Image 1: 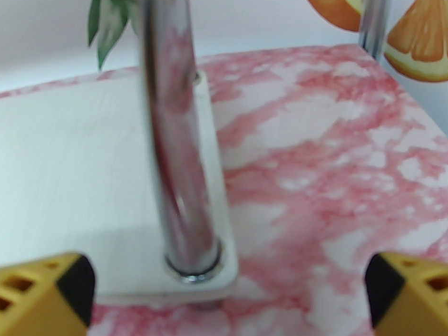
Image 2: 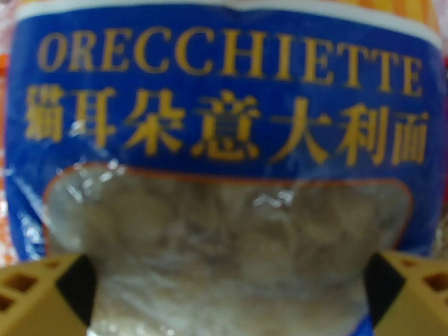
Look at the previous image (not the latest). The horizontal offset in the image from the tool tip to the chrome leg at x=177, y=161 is 17 mm to the left.
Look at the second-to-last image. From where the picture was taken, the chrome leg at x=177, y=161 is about 91 mm away.
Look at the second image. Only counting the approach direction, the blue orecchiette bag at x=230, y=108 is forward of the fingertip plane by 21 mm.
